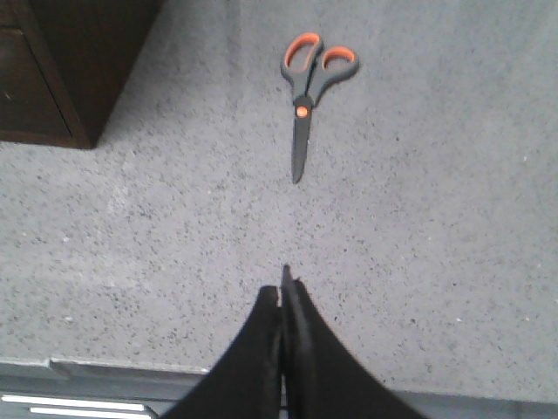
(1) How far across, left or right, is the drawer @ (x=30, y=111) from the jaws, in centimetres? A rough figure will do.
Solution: 19 centimetres left.
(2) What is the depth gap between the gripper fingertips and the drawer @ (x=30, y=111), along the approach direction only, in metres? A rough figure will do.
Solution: 0.23 metres.
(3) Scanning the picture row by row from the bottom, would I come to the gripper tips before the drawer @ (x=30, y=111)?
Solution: Yes.
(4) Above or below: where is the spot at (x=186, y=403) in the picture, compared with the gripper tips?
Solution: Below.
